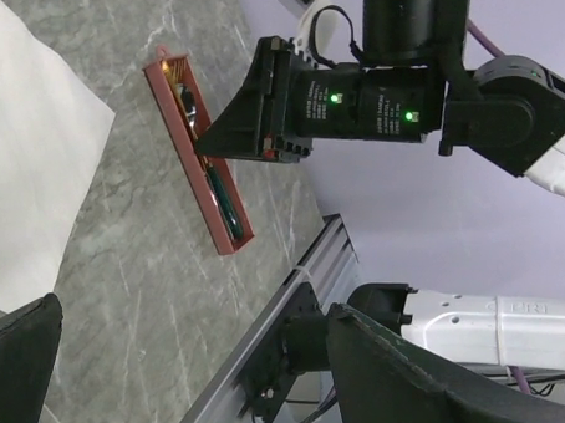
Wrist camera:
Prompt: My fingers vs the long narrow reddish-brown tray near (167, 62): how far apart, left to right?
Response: left by 4.1 centimetres

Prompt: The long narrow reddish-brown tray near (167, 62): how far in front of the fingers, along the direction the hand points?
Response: 35.6 centimetres

